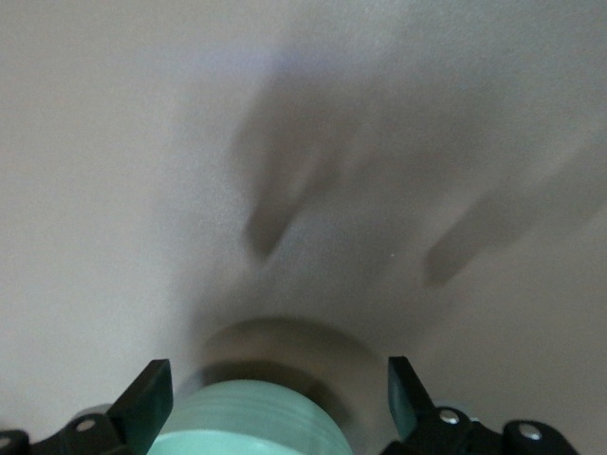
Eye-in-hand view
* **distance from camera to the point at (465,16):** 12.6cm.
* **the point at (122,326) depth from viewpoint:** 22.6cm.
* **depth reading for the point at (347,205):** 16.6cm.
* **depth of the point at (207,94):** 15.2cm.
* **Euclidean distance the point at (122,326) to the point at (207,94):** 15.6cm.
